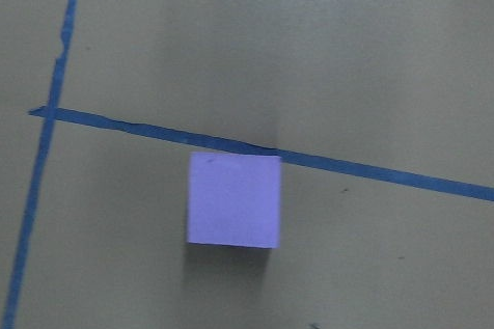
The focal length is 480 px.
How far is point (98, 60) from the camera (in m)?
0.388
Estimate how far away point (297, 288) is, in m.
0.367
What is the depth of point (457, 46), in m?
0.373
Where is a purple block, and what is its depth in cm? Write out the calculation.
Location: (234, 187)
Opposite edges: (232, 245), (236, 155)
Size in pixels = sqrt((236 - 232)^2 + (245 - 155)^2) = 90 px
Physical size ≈ 5.9 cm
Distance = focal length * physical size / size in pixels = 480 * 5.9 / 90 = 31.5 cm
